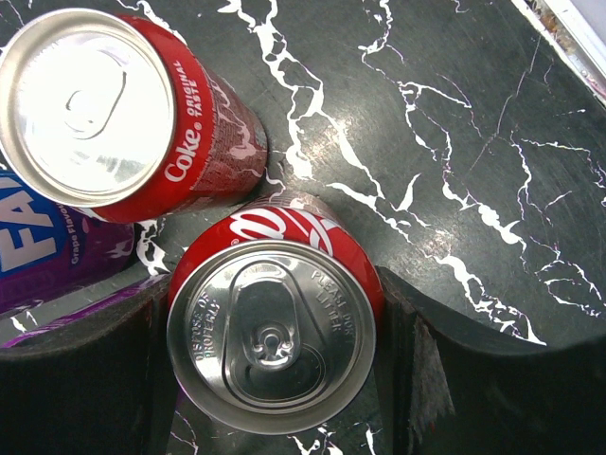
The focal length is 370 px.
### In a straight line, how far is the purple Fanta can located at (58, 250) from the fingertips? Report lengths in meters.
0.096m

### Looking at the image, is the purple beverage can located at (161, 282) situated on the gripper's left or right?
left

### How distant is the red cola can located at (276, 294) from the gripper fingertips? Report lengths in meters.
0.049m

